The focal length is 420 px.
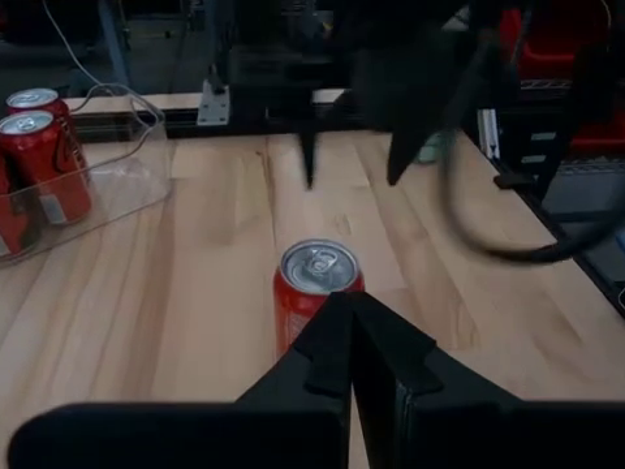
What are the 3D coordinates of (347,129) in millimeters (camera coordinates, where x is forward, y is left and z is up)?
(713, -58, 176)

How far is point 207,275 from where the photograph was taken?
45.2cm

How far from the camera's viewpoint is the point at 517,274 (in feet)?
1.518

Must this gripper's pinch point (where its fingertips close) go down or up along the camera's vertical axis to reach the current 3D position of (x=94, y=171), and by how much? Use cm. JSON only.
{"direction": "up", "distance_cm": 9.2}

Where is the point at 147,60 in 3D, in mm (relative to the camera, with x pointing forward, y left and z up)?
(3314, 1307, 1378)

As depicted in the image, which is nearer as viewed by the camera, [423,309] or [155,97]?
[423,309]

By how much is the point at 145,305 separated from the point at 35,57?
376.5 cm

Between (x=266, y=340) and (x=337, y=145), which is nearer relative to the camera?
(x=266, y=340)

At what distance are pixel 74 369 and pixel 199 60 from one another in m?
3.424

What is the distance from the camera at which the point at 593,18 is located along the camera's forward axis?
4.923 ft

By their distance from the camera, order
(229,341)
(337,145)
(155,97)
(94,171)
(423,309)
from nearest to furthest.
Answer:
(229,341) → (423,309) → (94,171) → (337,145) → (155,97)

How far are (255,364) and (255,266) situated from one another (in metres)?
0.123

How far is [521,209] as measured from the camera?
55.3 centimetres

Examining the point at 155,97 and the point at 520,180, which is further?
the point at 155,97

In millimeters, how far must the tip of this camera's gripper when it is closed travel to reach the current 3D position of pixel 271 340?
295

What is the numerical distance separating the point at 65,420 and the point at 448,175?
62.4cm

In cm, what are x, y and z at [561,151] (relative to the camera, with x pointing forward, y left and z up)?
(78.4, -46.1, 15.3)

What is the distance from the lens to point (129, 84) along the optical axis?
2.715 metres

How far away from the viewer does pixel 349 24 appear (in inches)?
9.22

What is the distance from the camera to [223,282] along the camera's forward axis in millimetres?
446

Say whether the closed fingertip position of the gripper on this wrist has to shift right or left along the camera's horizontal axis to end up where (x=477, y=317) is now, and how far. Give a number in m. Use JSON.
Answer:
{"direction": "right", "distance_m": 0.154}

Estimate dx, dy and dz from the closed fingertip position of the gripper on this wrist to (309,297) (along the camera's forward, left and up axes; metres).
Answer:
(0.156, 0.010, -0.020)

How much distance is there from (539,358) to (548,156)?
0.531 m

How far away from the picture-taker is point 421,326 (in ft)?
1.331

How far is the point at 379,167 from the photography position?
62.5 centimetres

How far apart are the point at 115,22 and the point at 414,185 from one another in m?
2.553

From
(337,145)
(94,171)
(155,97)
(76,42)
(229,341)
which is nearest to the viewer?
(229,341)
